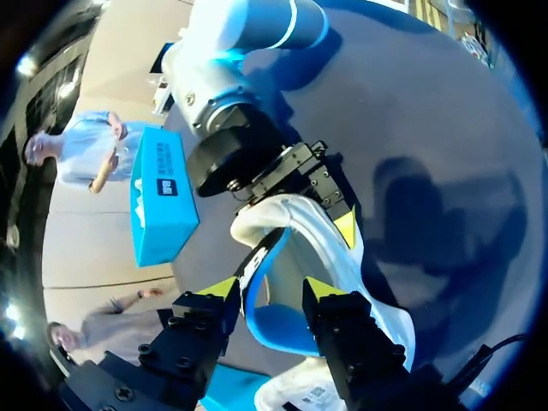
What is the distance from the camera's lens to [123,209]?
148.5 cm

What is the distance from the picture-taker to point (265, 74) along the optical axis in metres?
0.287

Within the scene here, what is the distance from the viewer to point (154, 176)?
38.7cm

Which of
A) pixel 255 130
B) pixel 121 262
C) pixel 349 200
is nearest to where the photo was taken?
pixel 255 130

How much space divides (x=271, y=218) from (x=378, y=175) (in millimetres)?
133

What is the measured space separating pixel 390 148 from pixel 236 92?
0.180 m

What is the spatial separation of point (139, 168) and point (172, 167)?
27.5 cm

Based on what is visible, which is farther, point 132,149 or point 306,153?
point 132,149

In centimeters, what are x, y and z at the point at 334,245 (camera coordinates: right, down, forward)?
(4.9, 2.8, 13.7)

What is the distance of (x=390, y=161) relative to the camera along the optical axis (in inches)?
6.51

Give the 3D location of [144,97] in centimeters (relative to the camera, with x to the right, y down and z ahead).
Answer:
(-168.4, -147.8, 157.8)

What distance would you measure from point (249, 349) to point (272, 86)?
546 millimetres

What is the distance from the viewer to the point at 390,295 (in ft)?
0.527

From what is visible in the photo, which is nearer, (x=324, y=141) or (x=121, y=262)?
(x=324, y=141)

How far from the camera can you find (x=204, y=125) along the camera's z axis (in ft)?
0.578

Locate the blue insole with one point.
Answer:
(278, 330)

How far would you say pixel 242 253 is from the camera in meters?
0.317

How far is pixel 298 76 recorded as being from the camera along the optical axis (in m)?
0.238
